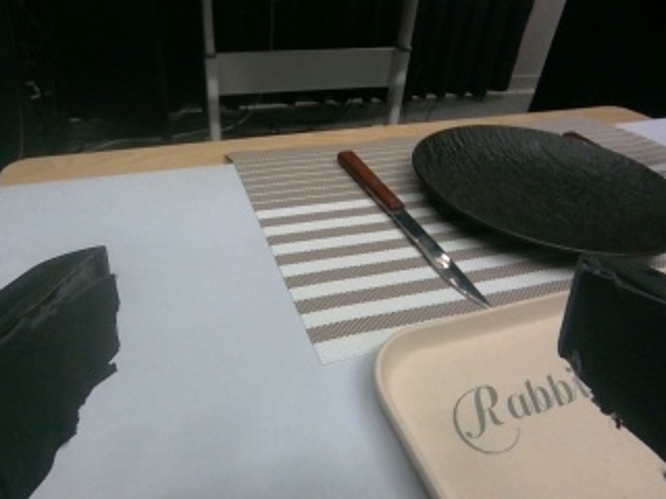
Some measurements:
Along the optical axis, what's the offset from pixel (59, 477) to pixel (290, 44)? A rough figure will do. by 1.7 metres
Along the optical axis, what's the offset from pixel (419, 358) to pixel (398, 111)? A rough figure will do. by 1.7 metres
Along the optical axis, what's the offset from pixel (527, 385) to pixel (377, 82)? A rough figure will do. by 1.6 metres
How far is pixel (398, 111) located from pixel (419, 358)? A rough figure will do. It's about 1.8 metres.
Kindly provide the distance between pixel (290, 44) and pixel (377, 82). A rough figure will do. That's roughly 0.4 metres.
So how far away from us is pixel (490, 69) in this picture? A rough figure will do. Depth: 2.5 metres.
